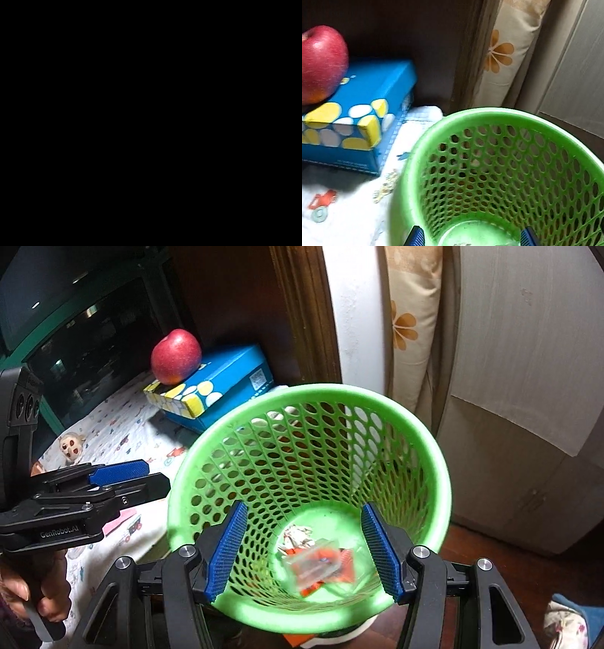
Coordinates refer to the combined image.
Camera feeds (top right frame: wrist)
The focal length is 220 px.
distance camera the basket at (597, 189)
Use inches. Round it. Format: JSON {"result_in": 10}
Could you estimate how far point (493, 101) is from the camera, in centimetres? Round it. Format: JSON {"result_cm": 70}
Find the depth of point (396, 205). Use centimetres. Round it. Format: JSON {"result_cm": 21}
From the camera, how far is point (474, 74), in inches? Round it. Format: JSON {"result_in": 15}
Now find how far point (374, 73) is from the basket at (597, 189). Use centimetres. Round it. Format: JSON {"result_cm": 34}
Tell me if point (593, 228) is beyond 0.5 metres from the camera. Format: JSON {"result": false}
